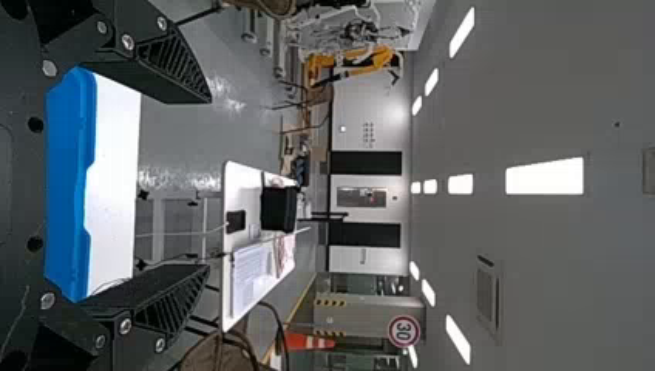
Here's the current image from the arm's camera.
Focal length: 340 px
point-to-point distance the round red-rimmed sign at (403, 325)–the traffic cone at (302, 343) = 5 feet
